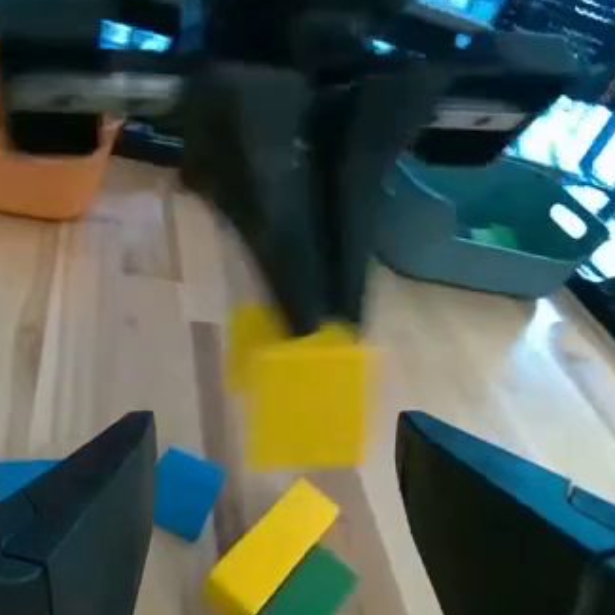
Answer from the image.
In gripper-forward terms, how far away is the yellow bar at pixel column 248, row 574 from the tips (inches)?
4.2in

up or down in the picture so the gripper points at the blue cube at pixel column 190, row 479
down

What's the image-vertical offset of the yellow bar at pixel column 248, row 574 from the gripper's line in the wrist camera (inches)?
down by 5.0in

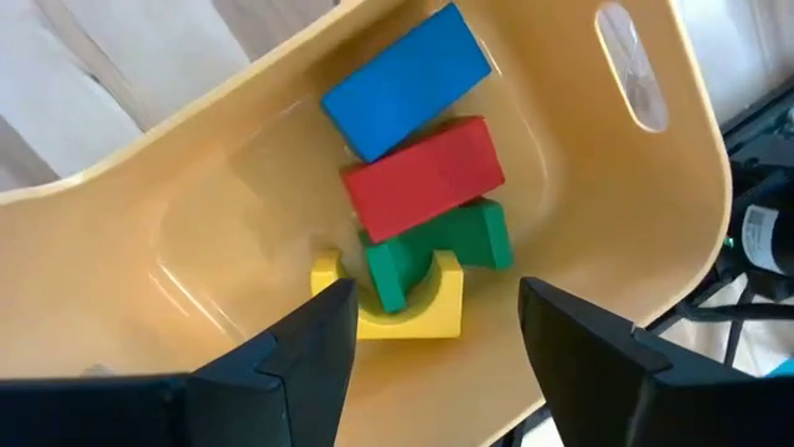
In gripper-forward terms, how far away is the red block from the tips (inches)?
2.5in

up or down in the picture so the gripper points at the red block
up

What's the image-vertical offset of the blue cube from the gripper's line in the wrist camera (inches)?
up by 2.3in

